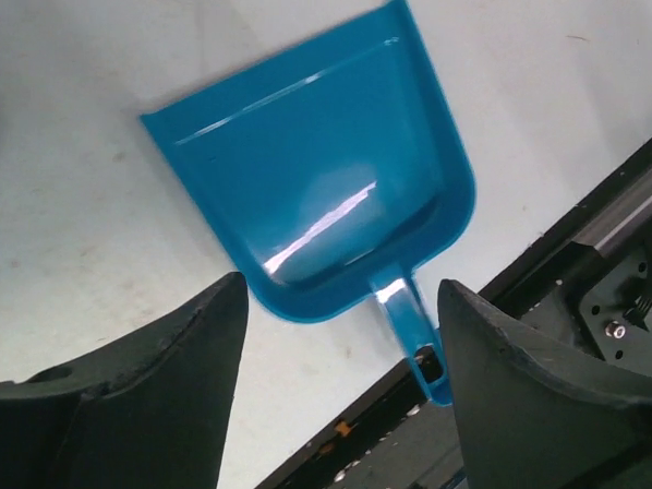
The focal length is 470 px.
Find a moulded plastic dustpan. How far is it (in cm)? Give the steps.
Location: (312, 148)
Opposite edges: (272, 57), (432, 400)
Apparent size = √((432 − 272)² + (400 − 57)²) = 378 px
Real size ≈ 18.0 cm
Distance from the camera = focal length × real size ÷ apparent size = 470 × 18.0 ÷ 378 = 22.4 cm
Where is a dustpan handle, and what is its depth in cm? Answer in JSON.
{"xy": [398, 298], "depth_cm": 22.2}
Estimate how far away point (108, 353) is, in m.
0.09
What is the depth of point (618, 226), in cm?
28.2
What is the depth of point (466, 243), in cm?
25.4
